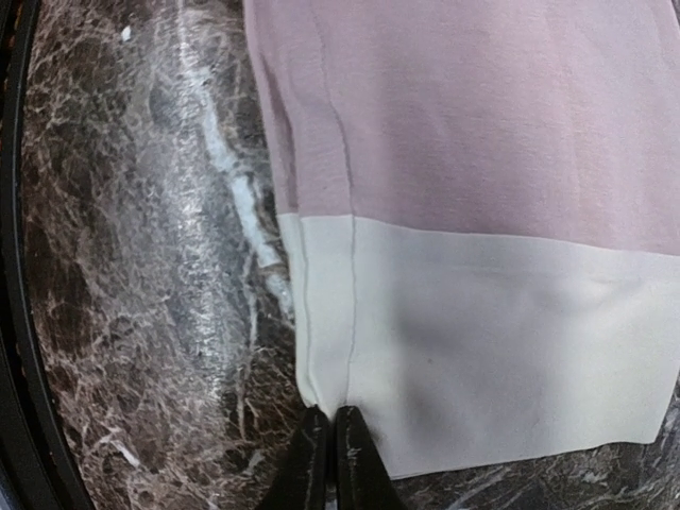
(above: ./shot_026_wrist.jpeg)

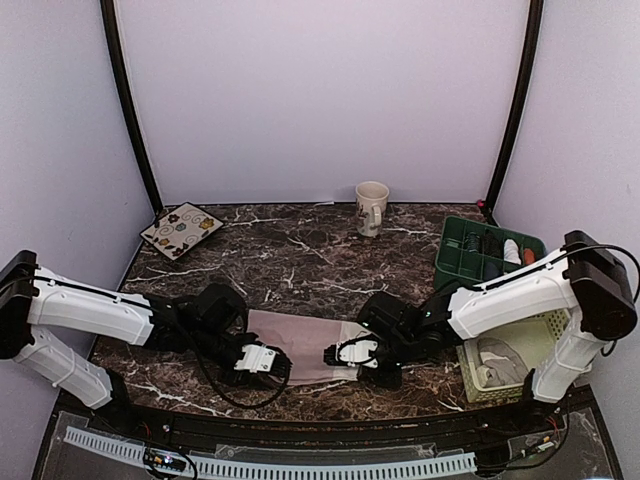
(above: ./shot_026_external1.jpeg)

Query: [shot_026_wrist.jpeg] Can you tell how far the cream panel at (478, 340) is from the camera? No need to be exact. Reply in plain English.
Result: Around 9cm.
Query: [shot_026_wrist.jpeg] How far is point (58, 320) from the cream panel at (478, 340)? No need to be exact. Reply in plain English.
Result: Roughly 12cm.
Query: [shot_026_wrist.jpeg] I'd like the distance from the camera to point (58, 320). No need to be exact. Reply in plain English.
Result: 9cm.
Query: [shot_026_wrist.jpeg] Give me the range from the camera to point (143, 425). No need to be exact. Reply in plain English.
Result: Depth: 9cm.
